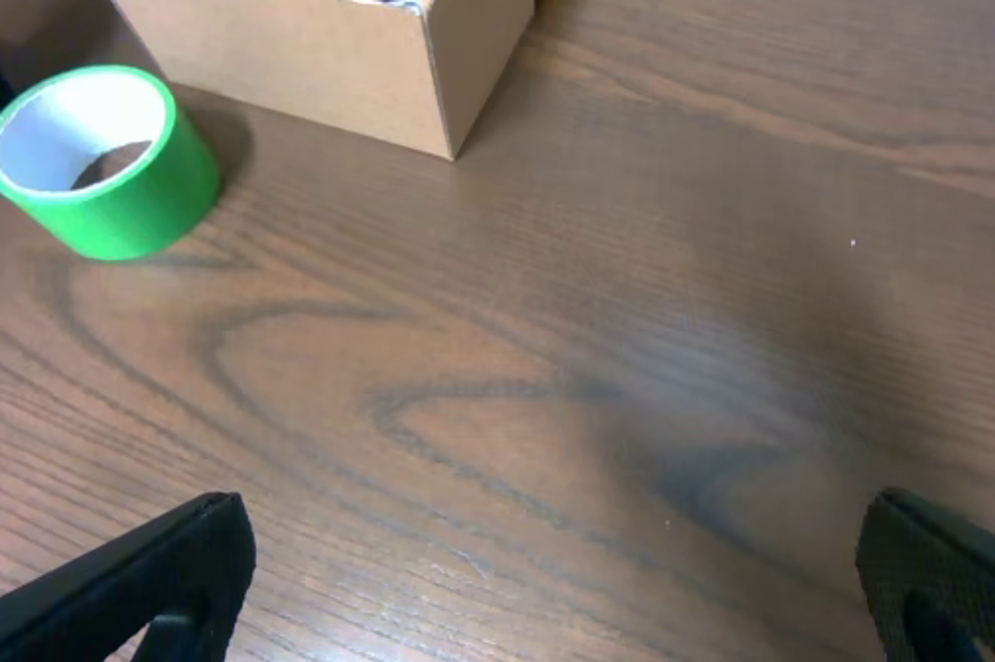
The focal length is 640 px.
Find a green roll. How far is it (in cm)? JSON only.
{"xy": [99, 109], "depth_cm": 33.8}
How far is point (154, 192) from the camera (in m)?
0.307
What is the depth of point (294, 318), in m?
0.314
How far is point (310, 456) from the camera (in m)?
0.284
